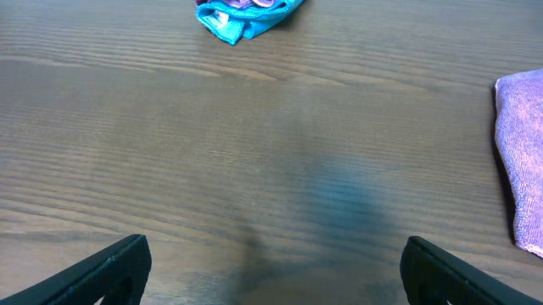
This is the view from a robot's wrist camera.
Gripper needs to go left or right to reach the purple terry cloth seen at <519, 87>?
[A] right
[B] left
[A]

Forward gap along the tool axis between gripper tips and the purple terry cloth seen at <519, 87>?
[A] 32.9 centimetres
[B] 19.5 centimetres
[B]

